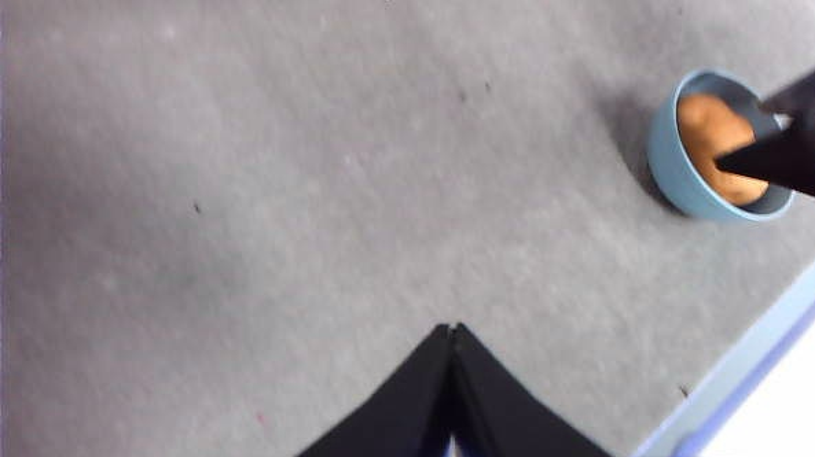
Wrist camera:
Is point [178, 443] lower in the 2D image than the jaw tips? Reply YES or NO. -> YES.
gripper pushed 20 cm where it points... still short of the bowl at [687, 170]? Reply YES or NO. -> YES
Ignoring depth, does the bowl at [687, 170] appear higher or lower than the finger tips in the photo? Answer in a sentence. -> The bowl at [687, 170] is higher in the photo.
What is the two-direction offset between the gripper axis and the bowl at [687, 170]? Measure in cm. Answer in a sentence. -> It's 16.1 cm to the right and 4.8 cm down.
